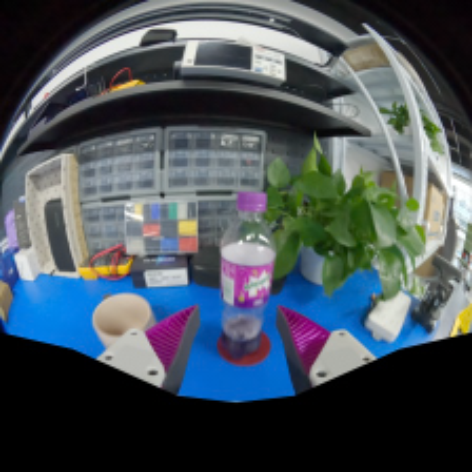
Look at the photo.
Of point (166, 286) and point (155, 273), point (155, 273) is higher.
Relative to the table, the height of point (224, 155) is 0.30 m.
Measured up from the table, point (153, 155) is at 0.30 m.
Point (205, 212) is 0.14 m above the table.
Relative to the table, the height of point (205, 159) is 0.29 m.
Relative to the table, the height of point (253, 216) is 0.22 m.
